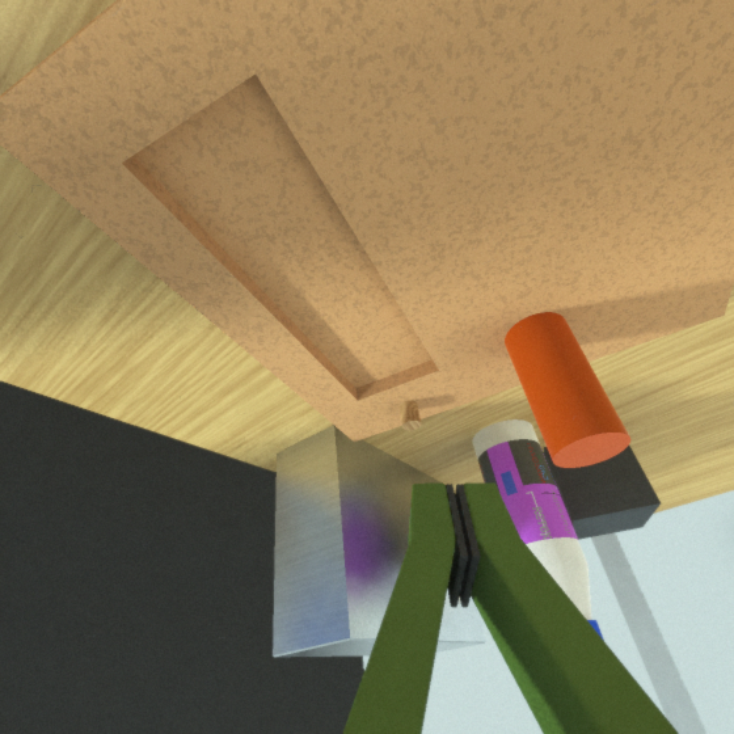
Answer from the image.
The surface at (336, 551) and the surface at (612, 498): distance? 199 mm
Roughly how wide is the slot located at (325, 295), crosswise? 46 mm
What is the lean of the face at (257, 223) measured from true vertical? 90 deg
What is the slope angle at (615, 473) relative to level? 90 deg
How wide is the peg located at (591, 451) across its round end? 29 mm
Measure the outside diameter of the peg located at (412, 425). 10 mm
